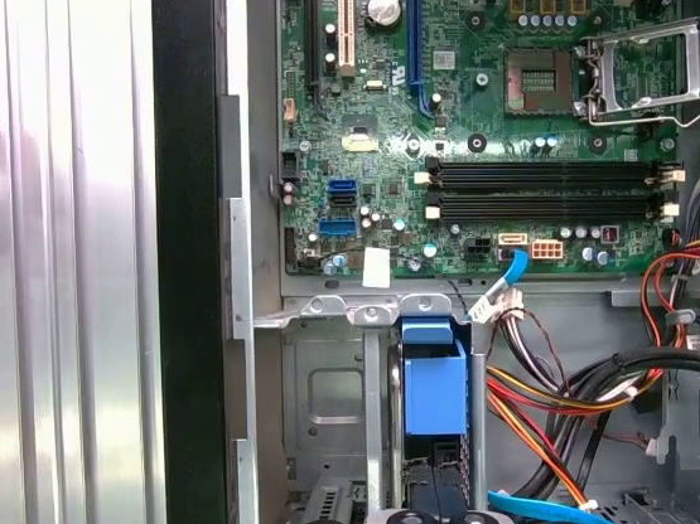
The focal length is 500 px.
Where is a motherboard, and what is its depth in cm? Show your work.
Position in the image: (440, 144)
Endpoints: (283, 136), (676, 136)
Size in the image = 676 − 283 = 393 px
Real size ≈ 24.3 cm
Distance = focal length × real size ÷ size in the image = 500 × 24.3 ÷ 393 = 30.9 cm
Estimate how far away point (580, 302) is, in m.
0.319
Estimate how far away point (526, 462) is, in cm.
32.1
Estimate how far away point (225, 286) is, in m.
0.153
